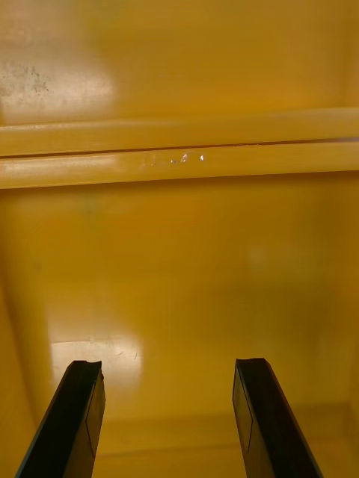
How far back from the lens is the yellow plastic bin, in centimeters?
Looks like 24.6 centimetres.
